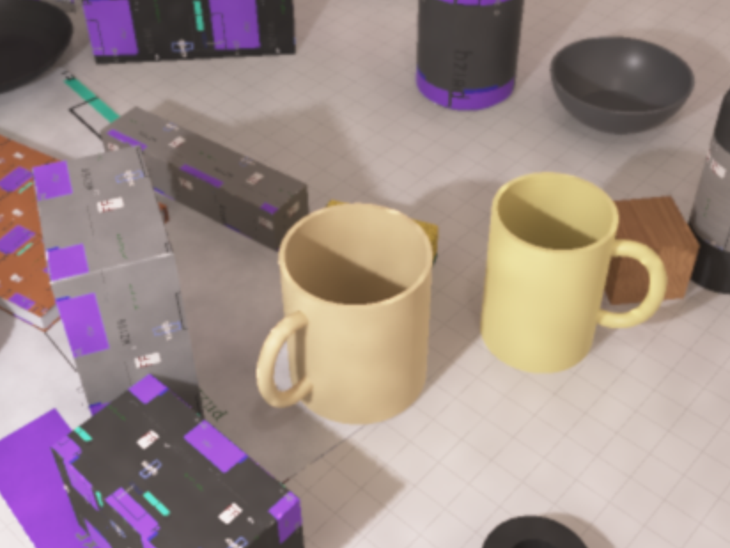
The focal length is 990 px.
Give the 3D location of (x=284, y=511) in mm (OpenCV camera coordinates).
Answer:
(-40, 117, 496)

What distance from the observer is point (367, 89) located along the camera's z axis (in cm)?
89.5

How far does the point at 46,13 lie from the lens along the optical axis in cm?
94.6

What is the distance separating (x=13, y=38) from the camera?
95.2 cm

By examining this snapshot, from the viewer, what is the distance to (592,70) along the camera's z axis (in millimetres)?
881

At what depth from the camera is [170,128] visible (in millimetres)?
786

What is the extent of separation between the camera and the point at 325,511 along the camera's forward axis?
58.6 cm

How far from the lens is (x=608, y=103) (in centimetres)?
86.8

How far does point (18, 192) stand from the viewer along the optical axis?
0.766m

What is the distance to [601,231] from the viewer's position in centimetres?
63.3
